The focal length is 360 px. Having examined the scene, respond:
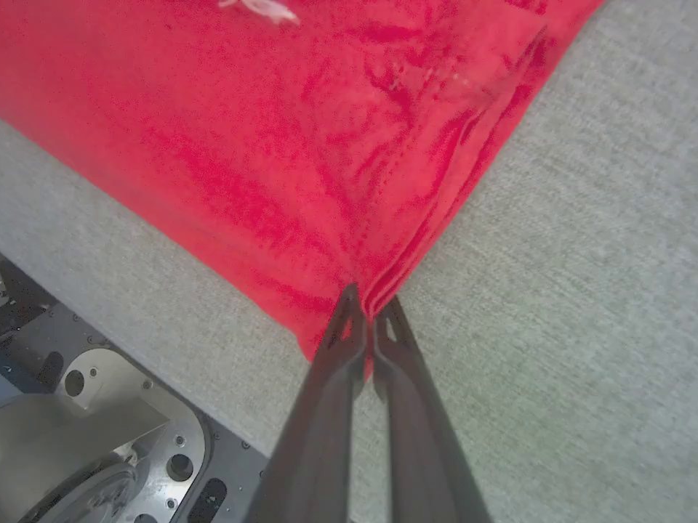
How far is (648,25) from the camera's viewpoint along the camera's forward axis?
0.099 meters

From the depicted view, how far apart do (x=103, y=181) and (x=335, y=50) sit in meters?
0.097

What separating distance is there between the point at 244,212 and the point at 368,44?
65 millimetres

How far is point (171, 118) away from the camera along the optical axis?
122mm

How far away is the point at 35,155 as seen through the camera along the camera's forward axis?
0.146m

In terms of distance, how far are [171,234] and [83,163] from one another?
4.4cm

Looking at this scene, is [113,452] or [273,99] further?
[113,452]

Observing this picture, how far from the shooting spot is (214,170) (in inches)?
4.77

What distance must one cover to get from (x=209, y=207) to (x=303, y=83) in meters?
0.051

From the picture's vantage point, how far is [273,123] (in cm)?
11.6

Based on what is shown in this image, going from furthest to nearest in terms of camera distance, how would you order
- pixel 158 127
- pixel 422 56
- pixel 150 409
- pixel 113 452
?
pixel 150 409, pixel 113 452, pixel 158 127, pixel 422 56

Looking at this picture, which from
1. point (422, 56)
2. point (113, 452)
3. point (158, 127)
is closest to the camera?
point (422, 56)

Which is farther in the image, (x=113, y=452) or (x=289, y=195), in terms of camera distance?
(x=113, y=452)

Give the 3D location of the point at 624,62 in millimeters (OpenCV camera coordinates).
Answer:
(81, -59, 101)

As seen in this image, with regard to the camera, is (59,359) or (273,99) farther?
(59,359)

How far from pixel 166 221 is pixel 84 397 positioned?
337 millimetres

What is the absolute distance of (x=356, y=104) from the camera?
0.108 m

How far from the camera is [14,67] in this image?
0.127 metres

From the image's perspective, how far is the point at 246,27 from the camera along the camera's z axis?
113mm

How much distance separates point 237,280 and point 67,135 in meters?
0.085

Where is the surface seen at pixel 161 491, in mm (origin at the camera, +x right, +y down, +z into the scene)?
(-177, 218, 336)

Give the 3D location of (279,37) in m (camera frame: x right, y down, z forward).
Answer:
(-0.022, -0.071, 0.112)

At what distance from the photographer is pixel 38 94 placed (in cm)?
12.9
